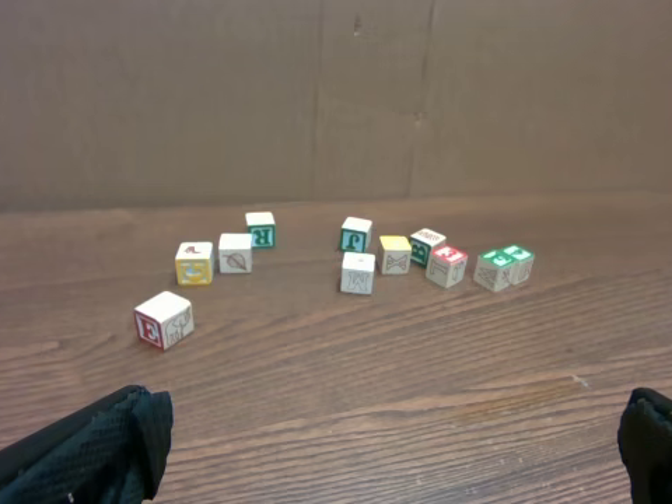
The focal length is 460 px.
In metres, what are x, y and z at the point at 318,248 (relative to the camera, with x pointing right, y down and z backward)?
(-0.019, -0.004, -0.519)

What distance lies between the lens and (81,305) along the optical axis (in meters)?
0.407

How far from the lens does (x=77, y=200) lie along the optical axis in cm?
58.2

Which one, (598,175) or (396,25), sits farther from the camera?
(598,175)

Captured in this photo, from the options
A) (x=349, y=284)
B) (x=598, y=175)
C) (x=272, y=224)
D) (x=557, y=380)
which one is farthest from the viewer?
(x=598, y=175)

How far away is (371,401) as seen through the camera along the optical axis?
325 millimetres

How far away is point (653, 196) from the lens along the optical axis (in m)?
0.764

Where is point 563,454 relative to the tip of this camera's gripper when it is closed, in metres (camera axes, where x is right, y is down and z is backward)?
(0.144, 0.102, -0.195)

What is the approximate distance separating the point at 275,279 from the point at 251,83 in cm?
25.5

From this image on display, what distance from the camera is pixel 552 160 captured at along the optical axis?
0.716 meters

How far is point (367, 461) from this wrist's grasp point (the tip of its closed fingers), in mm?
211

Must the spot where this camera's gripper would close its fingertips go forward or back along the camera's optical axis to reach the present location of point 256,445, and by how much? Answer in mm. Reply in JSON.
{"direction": "forward", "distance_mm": 195}

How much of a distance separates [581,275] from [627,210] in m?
0.284

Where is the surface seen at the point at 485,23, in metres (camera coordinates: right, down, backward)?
(0.199, -0.305, -0.587)

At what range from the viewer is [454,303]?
1.441 ft

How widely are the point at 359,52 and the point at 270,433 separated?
46.3 cm

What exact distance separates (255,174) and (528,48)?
420 millimetres

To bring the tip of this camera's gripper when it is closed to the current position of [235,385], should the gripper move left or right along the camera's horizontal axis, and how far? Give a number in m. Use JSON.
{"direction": "left", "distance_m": 0.079}

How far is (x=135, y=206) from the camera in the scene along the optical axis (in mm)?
595

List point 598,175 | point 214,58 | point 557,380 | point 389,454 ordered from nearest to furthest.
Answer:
point 389,454
point 557,380
point 214,58
point 598,175

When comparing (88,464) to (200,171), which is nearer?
(88,464)

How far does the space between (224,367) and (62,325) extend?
142 mm

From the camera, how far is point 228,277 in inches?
17.94

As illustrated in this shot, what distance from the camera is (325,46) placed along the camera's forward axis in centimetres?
55.8

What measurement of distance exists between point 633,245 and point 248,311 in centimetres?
51.0

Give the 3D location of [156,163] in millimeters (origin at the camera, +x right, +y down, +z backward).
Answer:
(-220, -109, -580)

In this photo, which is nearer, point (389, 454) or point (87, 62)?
point (389, 454)
